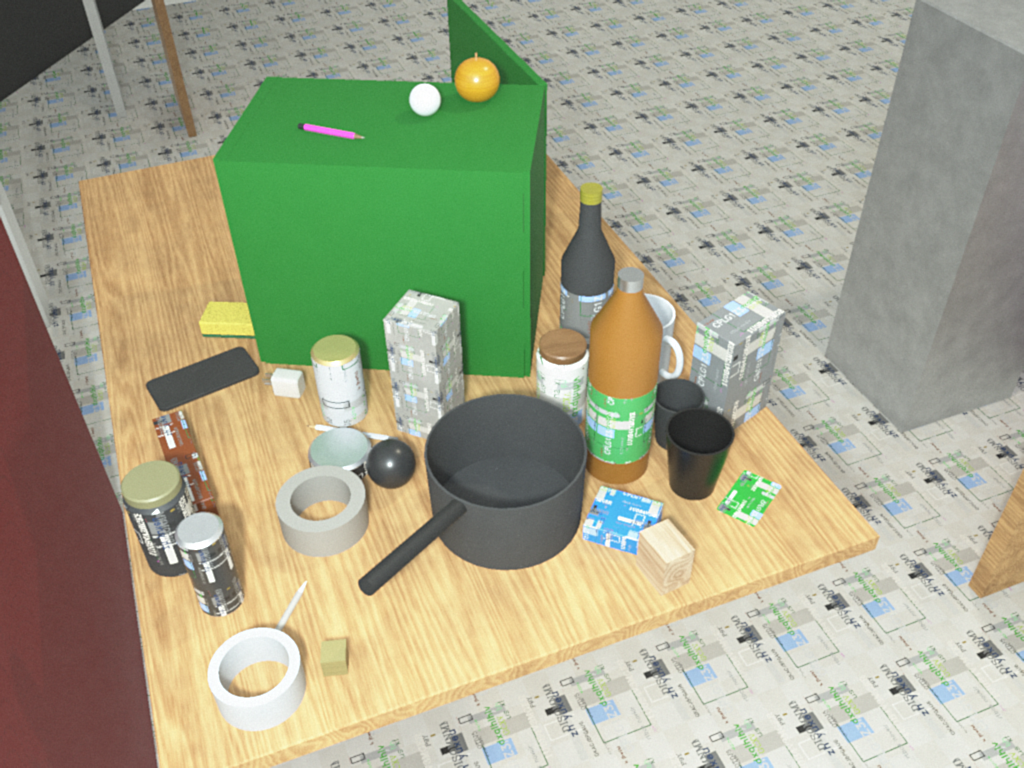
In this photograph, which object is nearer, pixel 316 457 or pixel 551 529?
pixel 551 529

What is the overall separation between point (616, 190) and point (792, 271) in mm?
750

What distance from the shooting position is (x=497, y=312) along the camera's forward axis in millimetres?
1413

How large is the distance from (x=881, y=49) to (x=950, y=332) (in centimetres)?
257.5

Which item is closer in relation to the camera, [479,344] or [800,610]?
[479,344]

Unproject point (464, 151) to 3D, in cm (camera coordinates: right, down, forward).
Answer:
(-6.2, -30.5, 130.4)

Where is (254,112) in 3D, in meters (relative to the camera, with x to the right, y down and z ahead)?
(-0.361, -0.381, 1.394)

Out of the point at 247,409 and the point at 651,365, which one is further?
the point at 247,409

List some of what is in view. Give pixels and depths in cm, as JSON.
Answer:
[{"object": "cup", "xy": [699, 438], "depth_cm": 131.7}, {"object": "ball", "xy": [425, 99], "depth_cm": 134.9}]

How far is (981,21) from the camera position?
2126 mm

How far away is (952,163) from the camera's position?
226.6cm

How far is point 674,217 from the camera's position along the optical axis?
3520 mm

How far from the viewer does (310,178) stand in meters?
1.297

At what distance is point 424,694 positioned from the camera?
43.22 inches

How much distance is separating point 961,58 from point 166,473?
1890 millimetres

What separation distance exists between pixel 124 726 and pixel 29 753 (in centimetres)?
65.3

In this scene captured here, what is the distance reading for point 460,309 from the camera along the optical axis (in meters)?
1.416

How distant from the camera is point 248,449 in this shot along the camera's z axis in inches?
54.56
